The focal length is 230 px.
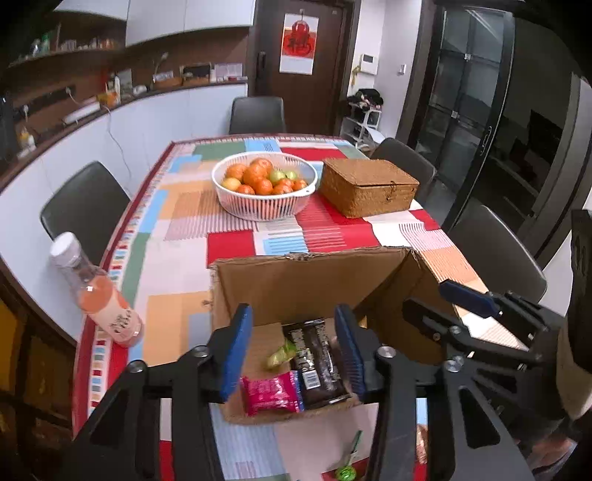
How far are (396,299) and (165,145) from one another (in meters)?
1.958

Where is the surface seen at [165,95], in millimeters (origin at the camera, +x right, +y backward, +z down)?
(-978, -1228, -1197)

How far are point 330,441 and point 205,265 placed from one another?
34.8 centimetres

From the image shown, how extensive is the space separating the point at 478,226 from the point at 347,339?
2.316 ft

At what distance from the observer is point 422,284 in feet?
0.780

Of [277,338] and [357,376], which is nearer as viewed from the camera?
[357,376]

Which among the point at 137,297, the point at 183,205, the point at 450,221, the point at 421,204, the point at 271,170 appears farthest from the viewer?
the point at 421,204

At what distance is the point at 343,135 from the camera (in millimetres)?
2086

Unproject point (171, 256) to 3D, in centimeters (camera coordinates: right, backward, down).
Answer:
(-23.7, -39.7, 0.9)

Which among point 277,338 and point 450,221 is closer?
point 277,338

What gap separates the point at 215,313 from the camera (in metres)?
0.174

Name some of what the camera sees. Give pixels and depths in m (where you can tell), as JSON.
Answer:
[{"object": "dark chocolate bar", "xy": [318, 366], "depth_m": 0.264}, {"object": "open cardboard box", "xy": [296, 284], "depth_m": 0.253}, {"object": "small green candy", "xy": [279, 356], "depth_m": 0.267}, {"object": "green wrapped candy", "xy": [345, 471]}, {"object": "pink snack pack", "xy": [269, 395]}, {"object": "closed wicker box", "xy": [370, 188], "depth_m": 0.488}]

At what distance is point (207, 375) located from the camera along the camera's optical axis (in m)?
0.070

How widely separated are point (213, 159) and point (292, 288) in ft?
2.198

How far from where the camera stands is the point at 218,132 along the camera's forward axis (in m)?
1.587

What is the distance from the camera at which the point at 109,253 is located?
0.371 meters

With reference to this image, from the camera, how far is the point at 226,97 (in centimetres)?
140.2

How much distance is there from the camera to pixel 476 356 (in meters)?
0.080
